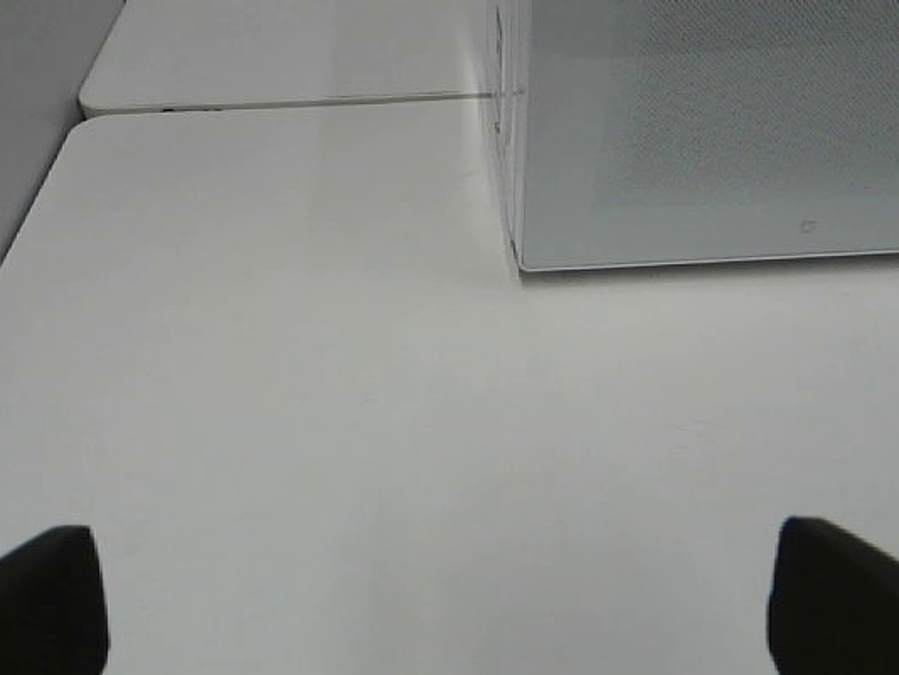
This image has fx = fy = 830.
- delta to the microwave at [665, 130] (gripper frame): right by 12.2 centimeters, then up by 3.3 centimeters, then forward by 34.9 centimeters
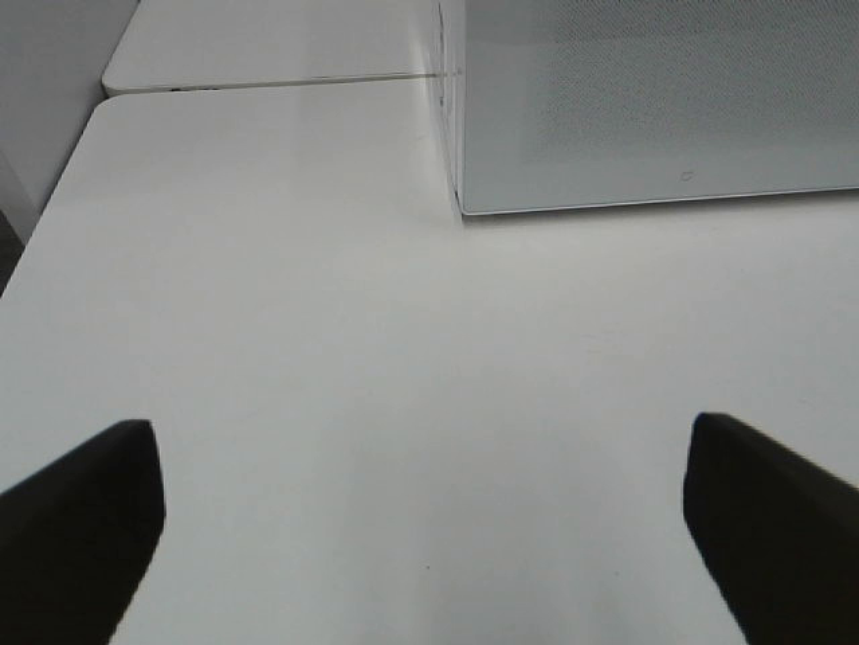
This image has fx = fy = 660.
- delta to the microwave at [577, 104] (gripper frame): right by 10.5 centimeters, then up by 3.3 centimeters, then forward by 35.5 centimeters
